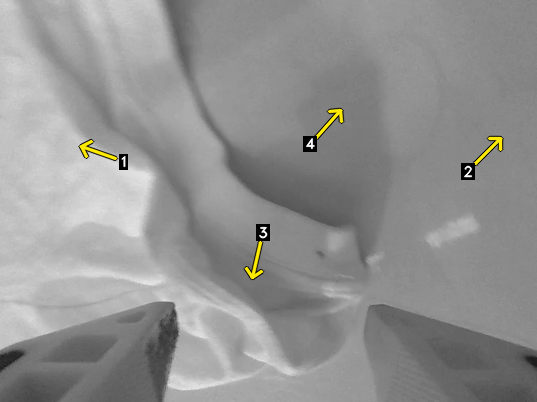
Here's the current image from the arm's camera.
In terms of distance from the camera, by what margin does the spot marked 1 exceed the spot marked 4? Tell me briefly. It's 2.9 centimeters farther away.
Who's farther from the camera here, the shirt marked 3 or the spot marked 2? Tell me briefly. The shirt marked 3 is the farther one.
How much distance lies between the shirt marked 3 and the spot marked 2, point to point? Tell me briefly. It's about 11.0 centimeters.
